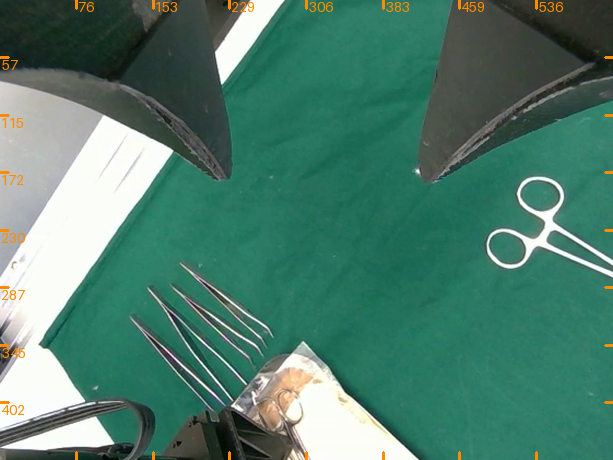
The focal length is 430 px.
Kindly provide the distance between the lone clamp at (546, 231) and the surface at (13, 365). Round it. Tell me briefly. The distance is about 56 cm.
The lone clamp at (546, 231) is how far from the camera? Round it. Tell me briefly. Roughly 31 cm.
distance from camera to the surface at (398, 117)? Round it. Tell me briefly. I'd estimate 35 cm.
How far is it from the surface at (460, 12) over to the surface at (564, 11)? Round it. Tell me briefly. 5 cm
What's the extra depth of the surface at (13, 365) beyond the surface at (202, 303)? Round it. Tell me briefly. About 8 cm.
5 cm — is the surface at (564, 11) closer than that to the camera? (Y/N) N
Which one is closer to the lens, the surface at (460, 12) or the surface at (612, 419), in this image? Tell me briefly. The surface at (460, 12).
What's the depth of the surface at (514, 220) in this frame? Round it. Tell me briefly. Roughly 32 cm from the viewpoint.
